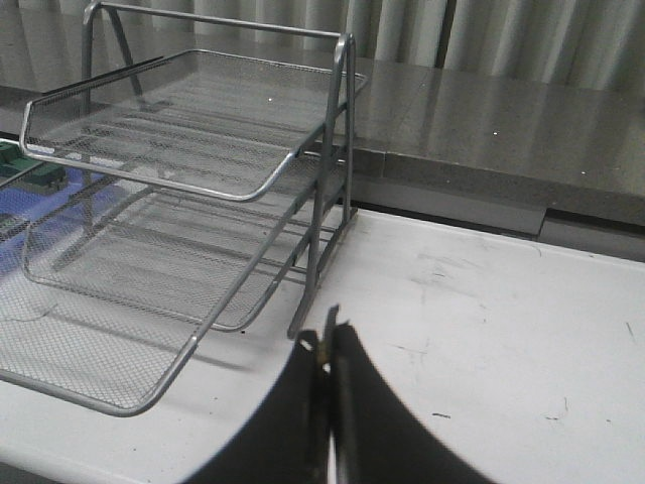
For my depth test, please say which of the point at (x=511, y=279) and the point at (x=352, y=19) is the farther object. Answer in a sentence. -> The point at (x=352, y=19) is the more distant one.
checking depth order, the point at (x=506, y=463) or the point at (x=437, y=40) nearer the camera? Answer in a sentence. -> Pretty sure it's the point at (x=506, y=463).
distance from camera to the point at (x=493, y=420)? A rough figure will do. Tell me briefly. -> Estimated at 42cm.
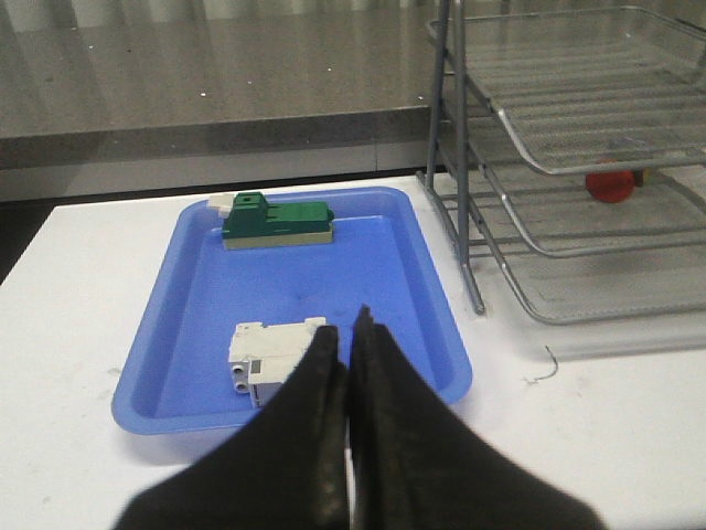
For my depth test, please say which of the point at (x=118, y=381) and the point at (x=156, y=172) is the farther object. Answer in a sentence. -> The point at (x=156, y=172) is the more distant one.
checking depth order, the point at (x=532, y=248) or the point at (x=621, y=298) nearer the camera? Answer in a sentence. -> Pretty sure it's the point at (x=532, y=248).
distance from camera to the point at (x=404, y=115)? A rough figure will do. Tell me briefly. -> Estimated at 68cm.
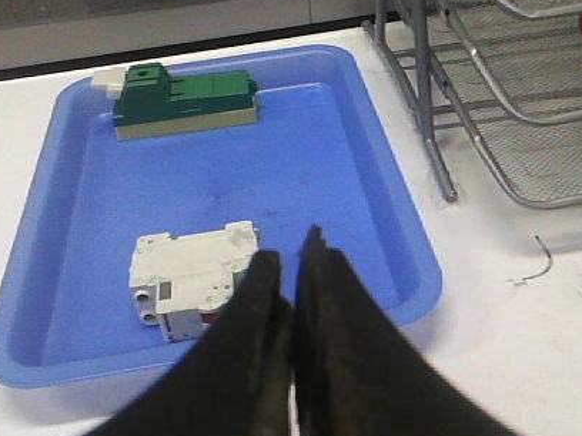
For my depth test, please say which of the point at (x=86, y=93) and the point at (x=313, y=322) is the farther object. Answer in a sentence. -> The point at (x=86, y=93) is the more distant one.
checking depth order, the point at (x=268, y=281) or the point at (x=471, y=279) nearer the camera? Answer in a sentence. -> Pretty sure it's the point at (x=268, y=281).
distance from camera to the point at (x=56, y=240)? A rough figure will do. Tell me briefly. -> Estimated at 49cm.
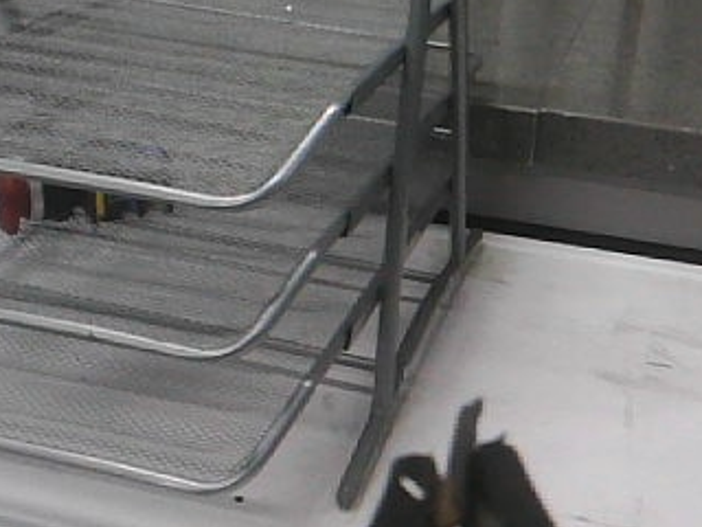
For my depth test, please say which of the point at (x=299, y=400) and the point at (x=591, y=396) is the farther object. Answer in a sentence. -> The point at (x=591, y=396) is the more distant one.
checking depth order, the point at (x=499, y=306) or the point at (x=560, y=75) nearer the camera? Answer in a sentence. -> Pretty sure it's the point at (x=499, y=306).
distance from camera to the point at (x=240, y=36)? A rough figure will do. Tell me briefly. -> Estimated at 60cm.
